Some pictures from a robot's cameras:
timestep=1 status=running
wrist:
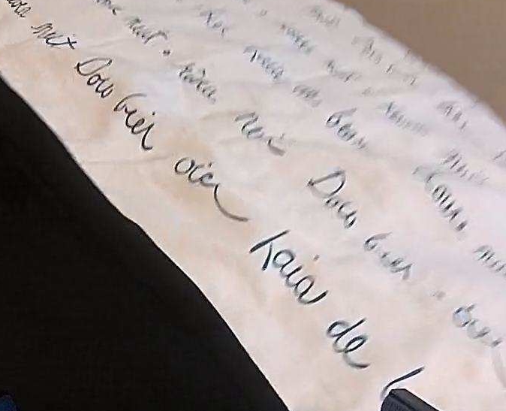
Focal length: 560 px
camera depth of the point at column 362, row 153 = 0.311 meters
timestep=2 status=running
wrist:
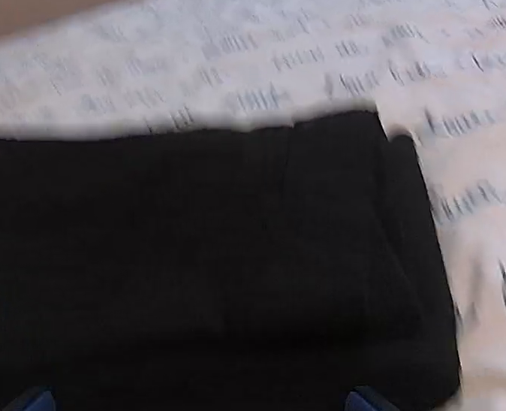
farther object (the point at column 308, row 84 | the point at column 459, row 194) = The point at column 308, row 84
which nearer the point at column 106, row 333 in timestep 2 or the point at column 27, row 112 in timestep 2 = The point at column 106, row 333 in timestep 2
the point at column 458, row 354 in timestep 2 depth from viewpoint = 0.166 meters
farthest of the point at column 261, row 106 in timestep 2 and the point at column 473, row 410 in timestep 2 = The point at column 261, row 106 in timestep 2
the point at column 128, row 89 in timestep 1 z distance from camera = 0.298 meters
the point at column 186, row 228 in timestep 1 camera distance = 0.234 meters
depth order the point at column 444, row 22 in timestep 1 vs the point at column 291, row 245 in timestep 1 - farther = The point at column 444, row 22 in timestep 1
